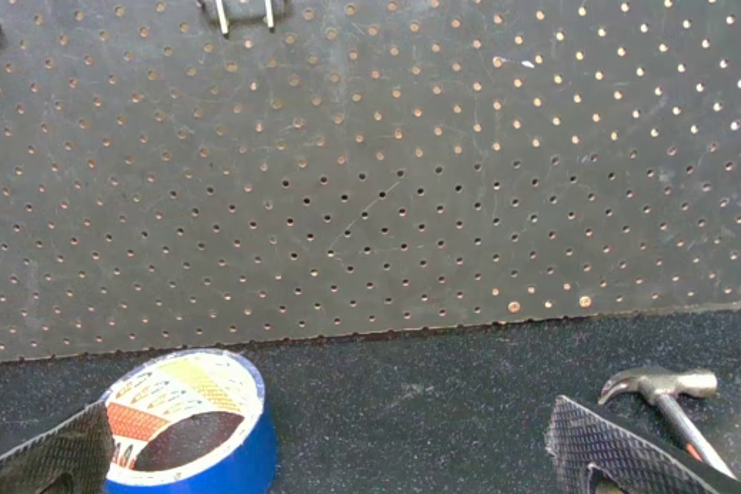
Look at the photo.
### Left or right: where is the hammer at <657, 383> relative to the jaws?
It's right for the hammer at <657, 383>.

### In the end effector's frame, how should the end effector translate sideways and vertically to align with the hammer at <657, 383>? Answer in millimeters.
Move the gripper 187 mm right and 116 mm down.

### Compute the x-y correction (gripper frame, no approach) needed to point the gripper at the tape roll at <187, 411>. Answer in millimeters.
Go 93 mm left and 150 mm down.

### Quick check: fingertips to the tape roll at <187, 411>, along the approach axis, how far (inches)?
I'd say 5.5 in.

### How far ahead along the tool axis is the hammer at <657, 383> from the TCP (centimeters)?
Around 13.4 cm forward.

